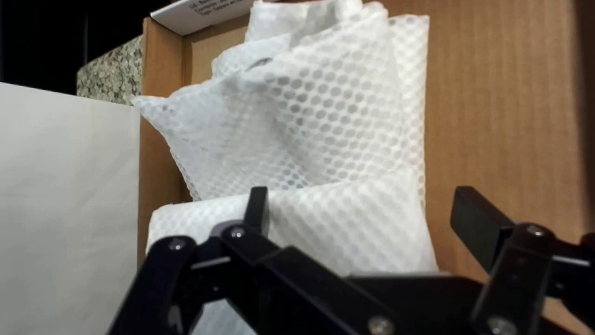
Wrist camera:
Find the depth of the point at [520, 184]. 18.2 cm or so.
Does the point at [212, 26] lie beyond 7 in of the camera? yep
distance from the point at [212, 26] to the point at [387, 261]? Just about 25.4 cm.
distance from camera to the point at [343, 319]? About 7.1 cm from the camera.
